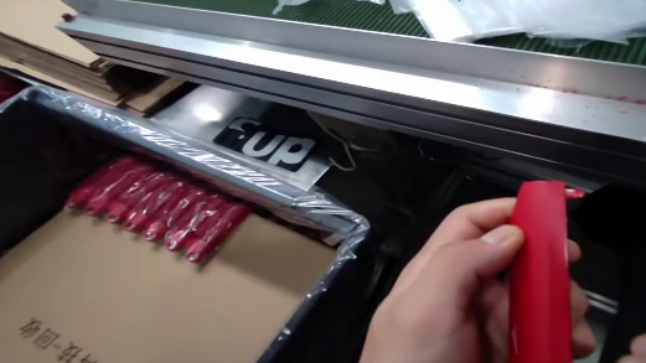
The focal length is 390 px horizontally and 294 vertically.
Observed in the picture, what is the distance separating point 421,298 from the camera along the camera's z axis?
0.137m

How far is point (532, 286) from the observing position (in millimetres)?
139

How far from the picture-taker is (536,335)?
0.438 feet

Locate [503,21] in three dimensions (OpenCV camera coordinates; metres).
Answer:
(0.144, -0.172, 0.280)

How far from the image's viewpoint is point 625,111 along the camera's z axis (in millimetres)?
210

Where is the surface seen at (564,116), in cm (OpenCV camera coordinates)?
(15.6, -5.5, 22.6)

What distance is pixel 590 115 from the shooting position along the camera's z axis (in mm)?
218

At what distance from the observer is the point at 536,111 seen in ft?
0.778

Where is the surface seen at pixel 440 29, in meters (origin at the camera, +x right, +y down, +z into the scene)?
(0.098, -0.171, 0.305)

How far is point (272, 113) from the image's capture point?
26.67 inches

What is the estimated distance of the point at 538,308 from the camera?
0.443ft

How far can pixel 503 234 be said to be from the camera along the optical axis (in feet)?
0.483
